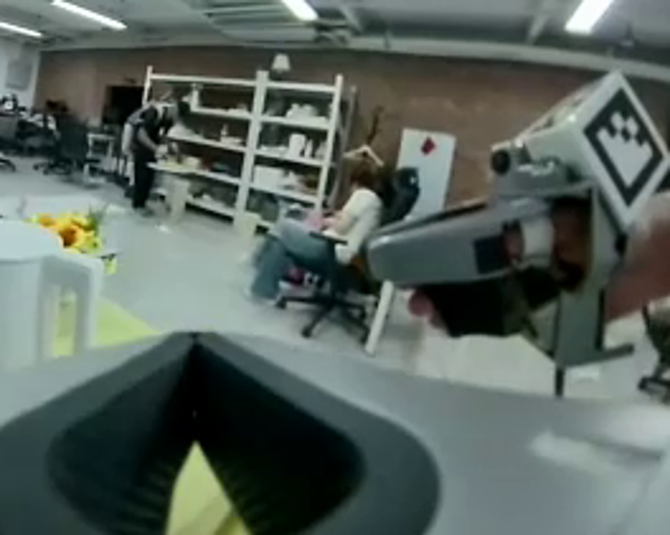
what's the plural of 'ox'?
Oxen
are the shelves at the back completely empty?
No, there are items on them.
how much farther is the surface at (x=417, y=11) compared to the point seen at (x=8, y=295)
347 cm
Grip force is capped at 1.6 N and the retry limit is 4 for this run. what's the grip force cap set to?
1.6 N
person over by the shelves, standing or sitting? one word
Standing
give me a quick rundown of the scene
It's an indoor workspace with white shelving against a brownish wall and office chairs around the room. One person is standing by the shelves and another is sitting in an office chair. In the foreground there's a pale work surface, with a white handled object and yellow-orange flowers on the left and a grey device carrying a black-and-white square marker on the right.
